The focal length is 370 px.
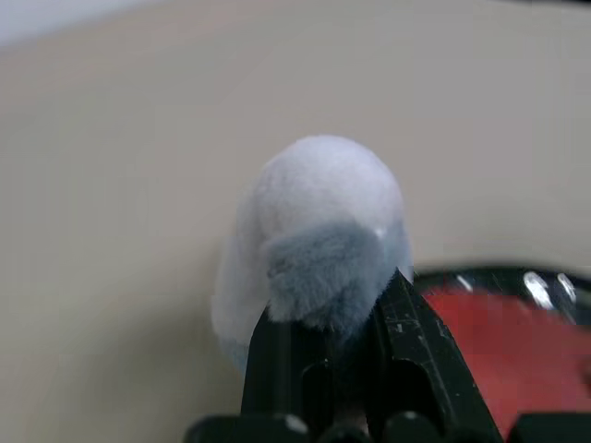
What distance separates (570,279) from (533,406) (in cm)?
6.9

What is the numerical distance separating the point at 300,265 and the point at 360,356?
0.02m

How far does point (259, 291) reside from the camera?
0.260 ft

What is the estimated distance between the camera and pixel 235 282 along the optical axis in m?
0.09

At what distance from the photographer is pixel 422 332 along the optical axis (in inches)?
2.53

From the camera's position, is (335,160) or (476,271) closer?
(335,160)

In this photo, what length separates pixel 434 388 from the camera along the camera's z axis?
5.7cm

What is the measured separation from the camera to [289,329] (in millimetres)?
64

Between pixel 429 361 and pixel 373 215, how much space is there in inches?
1.04

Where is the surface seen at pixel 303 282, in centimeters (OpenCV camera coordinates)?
(0.1, 1.0, 6.3)

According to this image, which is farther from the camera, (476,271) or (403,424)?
(476,271)

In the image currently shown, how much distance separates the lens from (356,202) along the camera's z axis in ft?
0.22

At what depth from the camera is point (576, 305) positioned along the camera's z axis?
0.549 ft

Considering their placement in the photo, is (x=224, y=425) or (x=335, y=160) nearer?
(x=224, y=425)

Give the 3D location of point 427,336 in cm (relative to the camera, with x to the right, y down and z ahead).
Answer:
(2.3, 2.0, 6.4)

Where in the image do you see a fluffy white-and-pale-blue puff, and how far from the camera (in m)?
[314,236], 0.063 m

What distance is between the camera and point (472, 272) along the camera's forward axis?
0.582ft
